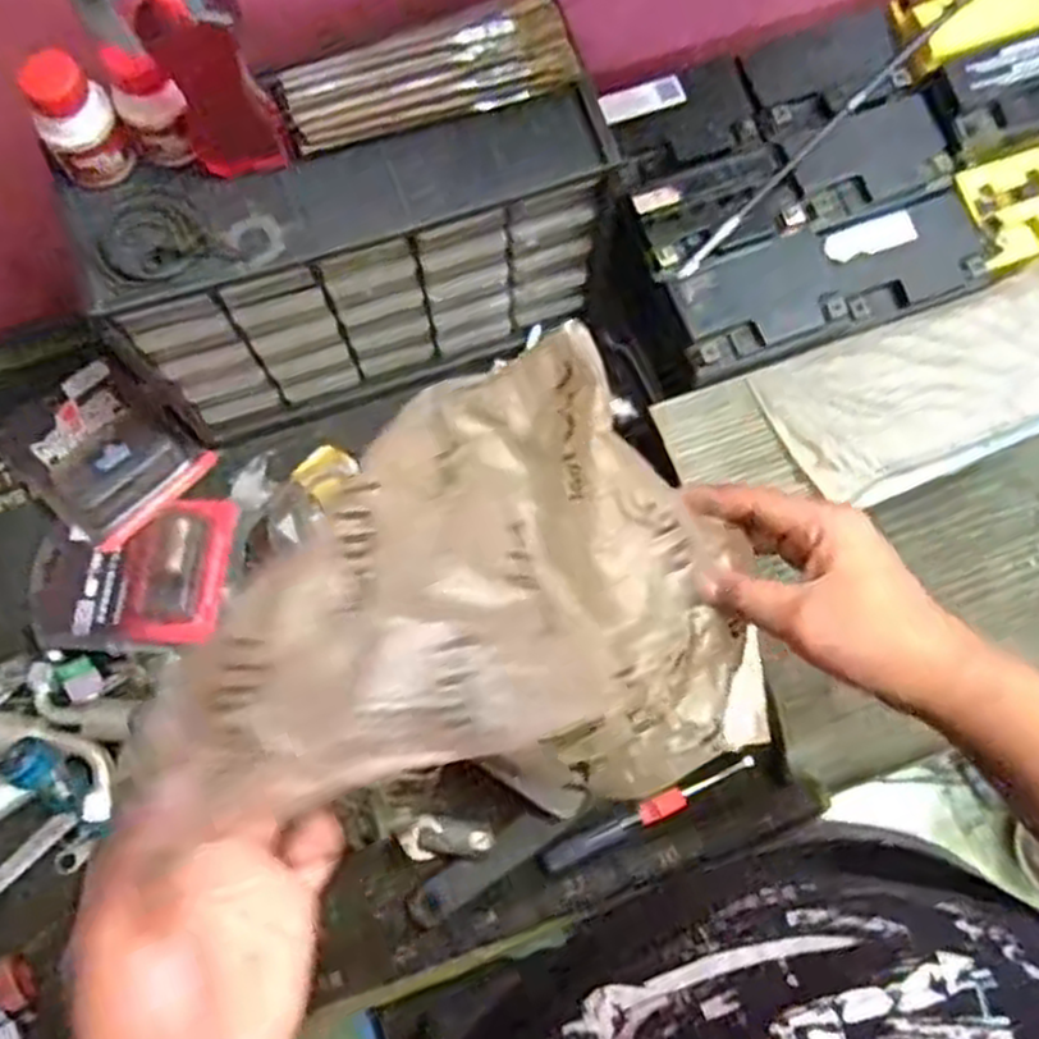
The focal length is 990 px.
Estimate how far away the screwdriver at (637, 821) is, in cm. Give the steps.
Edge pixels: (543, 866), (755, 760)
True span parallel to the image plane ≈ 15.7 cm
Span in pixels = √((755 − 543)² + (866 − 760)²) = 237 px
Distance from the camera = focal length × true span / span in pixels = 990 × 15.7 / 237 = 65.6 cm
